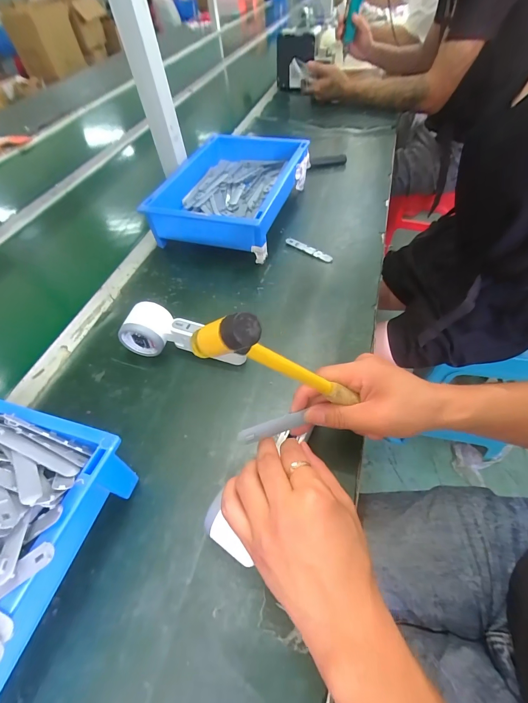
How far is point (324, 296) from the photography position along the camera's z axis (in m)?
0.497

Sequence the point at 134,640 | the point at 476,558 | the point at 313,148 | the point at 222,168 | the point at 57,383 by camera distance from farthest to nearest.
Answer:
the point at 313,148
the point at 222,168
the point at 57,383
the point at 476,558
the point at 134,640

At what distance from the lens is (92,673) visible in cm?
26.0

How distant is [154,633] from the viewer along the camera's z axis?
0.892 ft

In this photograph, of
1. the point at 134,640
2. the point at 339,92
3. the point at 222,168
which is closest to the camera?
the point at 134,640

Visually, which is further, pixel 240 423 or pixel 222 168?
pixel 222 168

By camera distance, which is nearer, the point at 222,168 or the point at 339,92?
the point at 222,168

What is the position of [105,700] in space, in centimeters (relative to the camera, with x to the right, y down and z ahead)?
(-12.2, 27.0, 25.0)

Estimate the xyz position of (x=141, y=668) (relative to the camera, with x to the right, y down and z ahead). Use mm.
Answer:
(-98, 254, 259)

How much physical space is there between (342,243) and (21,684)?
0.652 m

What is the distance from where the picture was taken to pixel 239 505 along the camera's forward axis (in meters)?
0.247

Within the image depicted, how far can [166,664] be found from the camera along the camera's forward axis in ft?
0.849

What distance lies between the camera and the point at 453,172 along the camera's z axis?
112.0 cm

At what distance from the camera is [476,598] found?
1.154 feet

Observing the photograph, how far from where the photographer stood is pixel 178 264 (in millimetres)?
582

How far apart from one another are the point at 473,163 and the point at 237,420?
23.11 inches

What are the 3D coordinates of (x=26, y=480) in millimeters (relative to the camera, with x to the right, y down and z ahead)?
(-194, 105, 264)

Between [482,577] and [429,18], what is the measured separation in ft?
6.459

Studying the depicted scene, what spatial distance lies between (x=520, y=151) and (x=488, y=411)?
433 millimetres

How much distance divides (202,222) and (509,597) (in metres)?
0.609

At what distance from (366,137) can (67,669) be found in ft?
3.788

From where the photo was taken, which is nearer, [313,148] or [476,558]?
[476,558]

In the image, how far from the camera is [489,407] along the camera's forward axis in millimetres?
302
